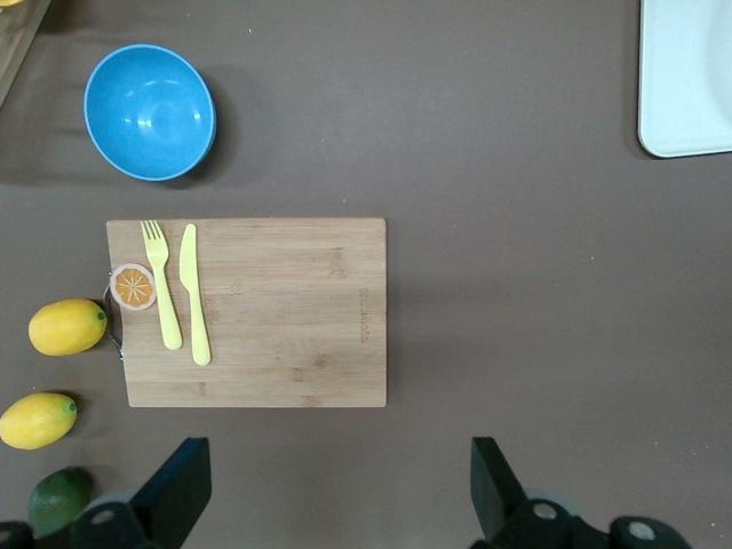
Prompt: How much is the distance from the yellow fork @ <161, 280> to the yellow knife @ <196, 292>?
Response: Around 4.2 centimeters

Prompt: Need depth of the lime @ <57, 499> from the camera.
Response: Around 54.9 centimeters

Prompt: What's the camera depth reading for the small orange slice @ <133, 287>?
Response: Around 52.7 centimeters

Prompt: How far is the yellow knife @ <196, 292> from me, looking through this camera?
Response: Around 53.0 centimeters

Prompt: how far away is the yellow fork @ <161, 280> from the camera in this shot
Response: Around 52.5 centimeters

